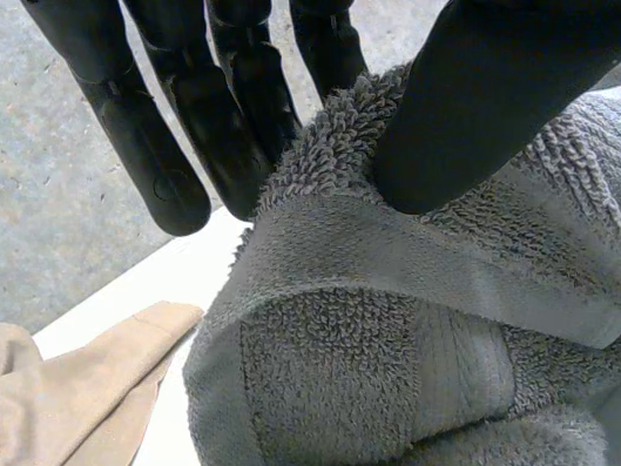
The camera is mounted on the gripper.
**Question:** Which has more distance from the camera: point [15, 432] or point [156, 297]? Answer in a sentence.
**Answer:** Point [156, 297] is further away.

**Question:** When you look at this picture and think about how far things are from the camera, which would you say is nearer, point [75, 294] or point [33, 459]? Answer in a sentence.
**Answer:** Point [33, 459] is closest.

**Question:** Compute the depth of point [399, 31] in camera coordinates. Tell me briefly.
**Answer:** 74.5 centimeters from the camera.

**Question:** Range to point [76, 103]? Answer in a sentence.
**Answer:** It's roughly 55.1 centimeters from the lens.

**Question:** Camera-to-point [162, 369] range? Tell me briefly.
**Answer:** Looks like 34.6 centimeters.

